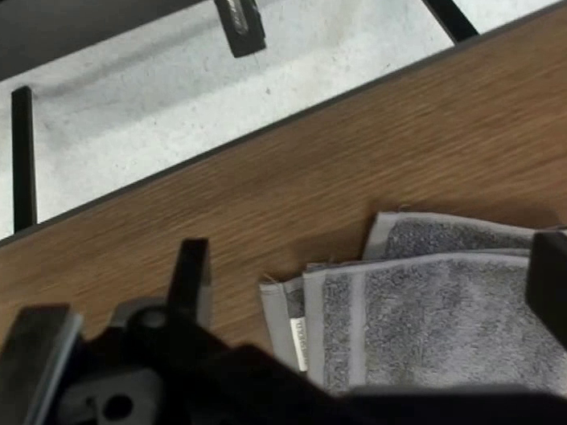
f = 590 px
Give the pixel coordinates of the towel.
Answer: 441,321
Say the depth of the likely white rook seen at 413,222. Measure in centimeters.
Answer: The camera can't see the likely white rook from here.
